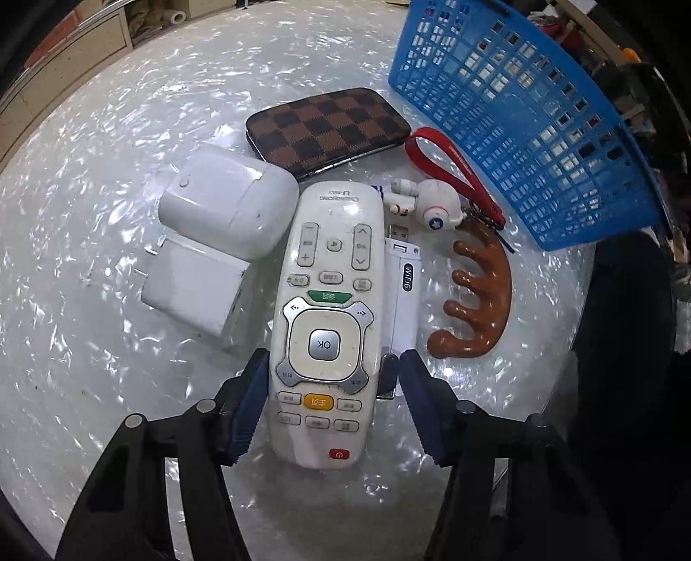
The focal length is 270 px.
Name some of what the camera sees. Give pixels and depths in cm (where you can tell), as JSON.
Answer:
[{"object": "white remote", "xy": [329, 310], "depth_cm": 10.6}, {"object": "table", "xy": [108, 366]}]

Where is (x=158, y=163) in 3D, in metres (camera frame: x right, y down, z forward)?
(-0.123, -0.084, 0.135)

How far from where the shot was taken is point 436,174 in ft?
0.549

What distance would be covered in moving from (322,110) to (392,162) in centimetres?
6.2

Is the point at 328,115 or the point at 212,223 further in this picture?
the point at 328,115

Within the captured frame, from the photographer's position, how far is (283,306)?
0.106m

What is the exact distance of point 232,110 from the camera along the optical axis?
156mm

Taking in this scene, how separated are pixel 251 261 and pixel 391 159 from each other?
12.6cm

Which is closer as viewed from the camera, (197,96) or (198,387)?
(198,387)

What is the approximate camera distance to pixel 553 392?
164 mm

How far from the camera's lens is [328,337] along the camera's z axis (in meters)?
0.104

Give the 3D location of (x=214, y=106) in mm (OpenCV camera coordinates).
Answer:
(-97, -139, 154)

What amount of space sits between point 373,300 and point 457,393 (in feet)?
0.307

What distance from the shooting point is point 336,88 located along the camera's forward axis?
18.2 centimetres

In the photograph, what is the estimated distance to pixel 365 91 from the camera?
162 millimetres

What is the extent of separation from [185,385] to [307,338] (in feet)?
0.248

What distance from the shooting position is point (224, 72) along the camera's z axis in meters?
0.165

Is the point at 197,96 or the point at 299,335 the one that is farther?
the point at 197,96
